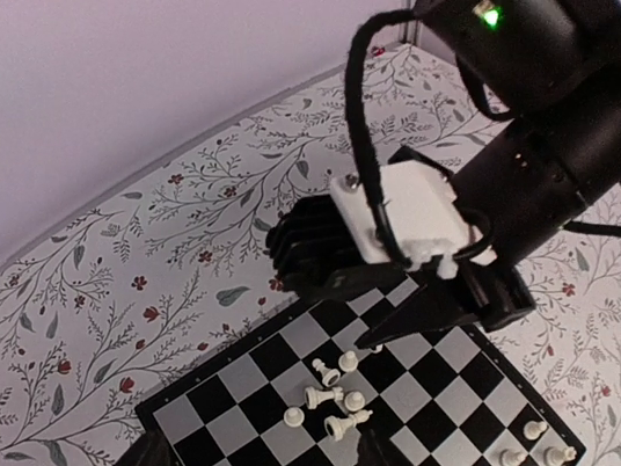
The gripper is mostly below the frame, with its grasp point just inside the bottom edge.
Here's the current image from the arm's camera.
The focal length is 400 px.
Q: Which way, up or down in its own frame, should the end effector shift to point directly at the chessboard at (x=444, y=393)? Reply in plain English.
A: For pointing at the chessboard at (x=444, y=393), the required vertical shift in the gripper's frame is down.
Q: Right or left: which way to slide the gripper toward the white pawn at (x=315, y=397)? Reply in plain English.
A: To center on the white pawn at (x=315, y=397), the arm must translate right.
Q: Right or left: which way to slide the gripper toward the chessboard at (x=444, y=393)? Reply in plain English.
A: To center on the chessboard at (x=444, y=393), the arm must translate right.
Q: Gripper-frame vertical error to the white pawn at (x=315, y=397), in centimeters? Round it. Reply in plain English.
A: The TCP, moving up or down in the gripper's own frame to center on the white pawn at (x=315, y=397), needs to go 13 centimeters down.
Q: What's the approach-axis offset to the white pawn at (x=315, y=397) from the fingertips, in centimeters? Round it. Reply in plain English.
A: The approach-axis offset between the TCP and the white pawn at (x=315, y=397) is 15 centimeters.
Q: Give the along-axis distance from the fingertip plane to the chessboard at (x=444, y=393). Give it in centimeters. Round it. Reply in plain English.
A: In the gripper's forward direction, the gap from the tips to the chessboard at (x=444, y=393) measures 15 centimeters.
